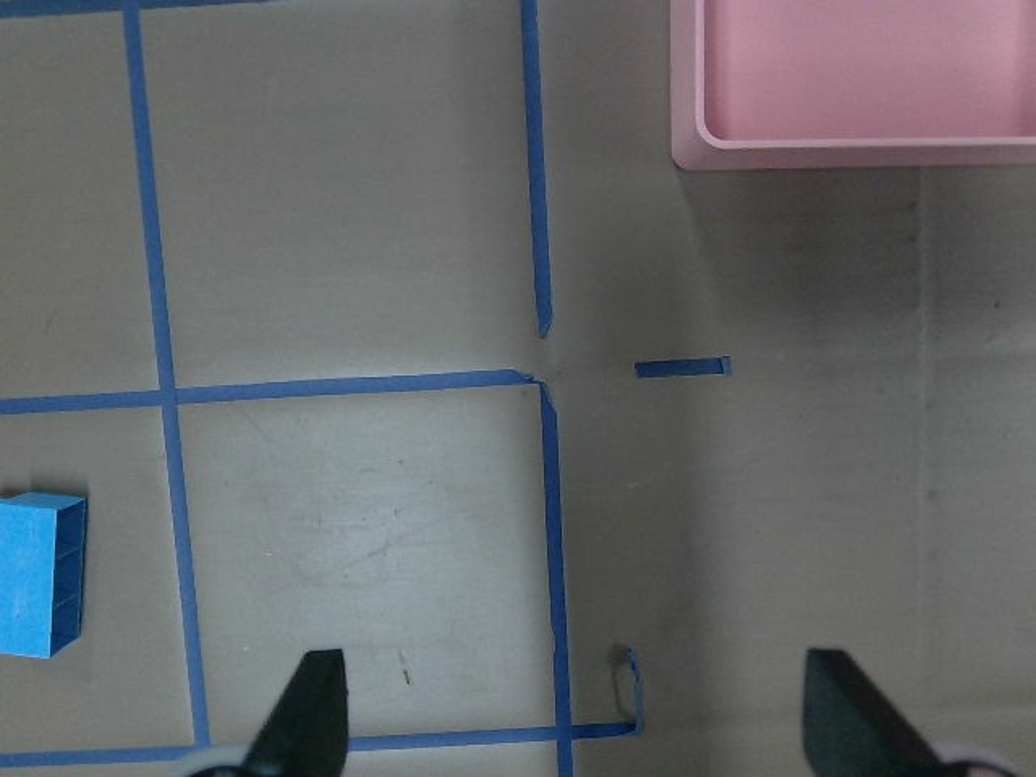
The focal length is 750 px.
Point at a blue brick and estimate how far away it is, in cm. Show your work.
Location: (41, 575)
Opposite edges: (43, 492), (43, 658)
Size in the image = 658 − 492 = 166 px
Actual size ≈ 10.1 cm
Depth = focal length × actual size ÷ size in the image = 750 × 10.1 ÷ 166 = 45.6 cm
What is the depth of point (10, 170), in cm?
46.0
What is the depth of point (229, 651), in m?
0.492
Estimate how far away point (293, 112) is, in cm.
45.7
